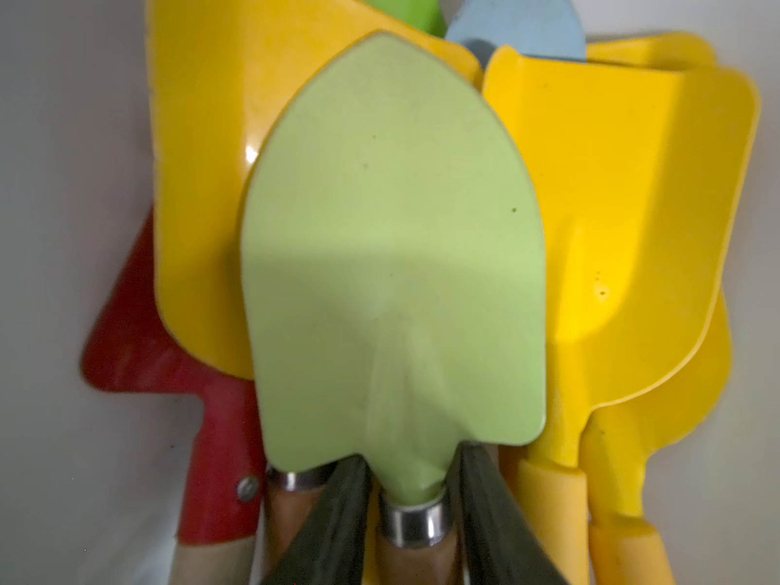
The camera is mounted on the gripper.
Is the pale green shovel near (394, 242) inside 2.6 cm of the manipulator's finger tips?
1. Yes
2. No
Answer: 2.
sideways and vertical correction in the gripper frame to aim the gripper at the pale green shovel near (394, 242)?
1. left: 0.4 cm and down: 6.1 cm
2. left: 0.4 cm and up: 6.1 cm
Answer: 2.
